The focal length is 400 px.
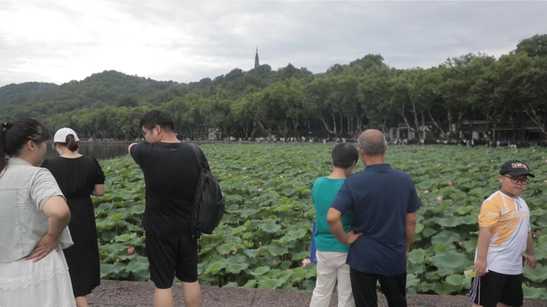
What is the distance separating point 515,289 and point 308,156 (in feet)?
53.6

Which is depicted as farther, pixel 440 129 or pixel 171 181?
pixel 440 129

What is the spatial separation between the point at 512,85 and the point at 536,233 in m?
24.2

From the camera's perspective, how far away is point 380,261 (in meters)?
2.33

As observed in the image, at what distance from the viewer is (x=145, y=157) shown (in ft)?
8.80

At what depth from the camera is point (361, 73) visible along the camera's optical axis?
5422 centimetres

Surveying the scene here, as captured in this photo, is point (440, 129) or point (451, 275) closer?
point (451, 275)

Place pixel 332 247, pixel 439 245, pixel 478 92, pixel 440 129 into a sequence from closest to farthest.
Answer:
1. pixel 332 247
2. pixel 439 245
3. pixel 478 92
4. pixel 440 129

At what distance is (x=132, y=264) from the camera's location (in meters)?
4.64

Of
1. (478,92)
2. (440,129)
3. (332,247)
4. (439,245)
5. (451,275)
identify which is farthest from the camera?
(440,129)

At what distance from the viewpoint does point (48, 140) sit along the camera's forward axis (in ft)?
6.79

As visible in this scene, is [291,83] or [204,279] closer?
[204,279]

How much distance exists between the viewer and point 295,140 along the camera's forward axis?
51562 millimetres

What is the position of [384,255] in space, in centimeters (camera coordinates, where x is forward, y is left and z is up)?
(233, -64, -59)

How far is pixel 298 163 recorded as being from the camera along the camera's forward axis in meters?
16.0

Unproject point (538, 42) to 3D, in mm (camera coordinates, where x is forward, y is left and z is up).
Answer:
(38062, -25032, 10509)

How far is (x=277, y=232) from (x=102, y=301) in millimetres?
3137

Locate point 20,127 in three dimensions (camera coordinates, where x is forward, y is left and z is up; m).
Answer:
(1.95, 1.22, 0.13)

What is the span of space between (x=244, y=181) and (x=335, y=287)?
262 inches

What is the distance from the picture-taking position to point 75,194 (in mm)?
2775

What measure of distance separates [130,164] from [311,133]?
42.5 metres

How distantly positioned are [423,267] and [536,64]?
27186mm

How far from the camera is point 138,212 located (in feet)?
23.2
